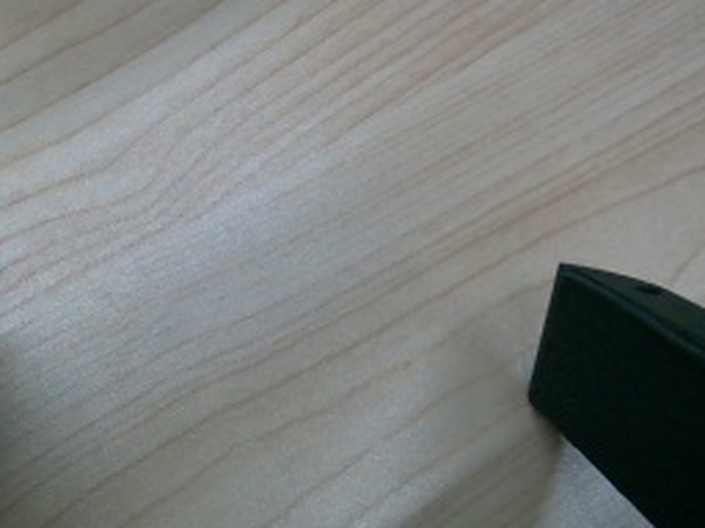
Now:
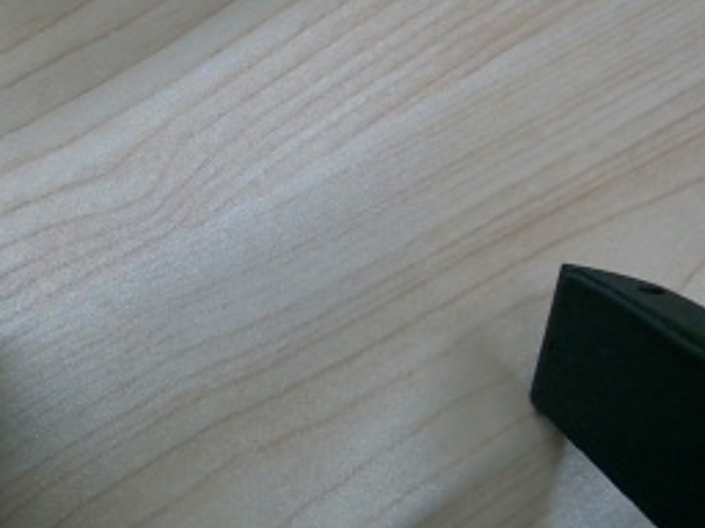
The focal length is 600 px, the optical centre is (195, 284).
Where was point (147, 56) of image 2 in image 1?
[143, 51]
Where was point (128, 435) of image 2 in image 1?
[127, 427]
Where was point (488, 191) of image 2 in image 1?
[483, 183]
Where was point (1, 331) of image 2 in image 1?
[0, 324]
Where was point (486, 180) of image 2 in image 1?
[481, 172]
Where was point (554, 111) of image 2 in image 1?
[548, 104]
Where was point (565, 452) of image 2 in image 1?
[561, 441]
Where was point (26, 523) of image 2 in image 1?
[26, 514]
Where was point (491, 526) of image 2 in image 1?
[488, 514]
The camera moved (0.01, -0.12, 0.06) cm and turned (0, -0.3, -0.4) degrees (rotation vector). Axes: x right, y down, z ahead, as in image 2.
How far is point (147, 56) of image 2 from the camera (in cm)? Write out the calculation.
Match in image 1: (143, 51)
Lens distortion: small
Without the rotation = (143, 51) rotated by (0, 0.3, 0.4) degrees = (148, 51)
Disparity in y = 51 - 56 = -5 px, too small to triangulate
Depth ≈ 12.0 cm
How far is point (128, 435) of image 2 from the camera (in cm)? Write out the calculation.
Match in image 1: (127, 427)
Lens distortion: small
Without the rotation = (127, 427) rotated by (0, 0.3, 0.4) degrees = (129, 426)
Disparity in y = 426 - 435 = -9 px, too small to triangulate
Depth ≈ 8.6 cm
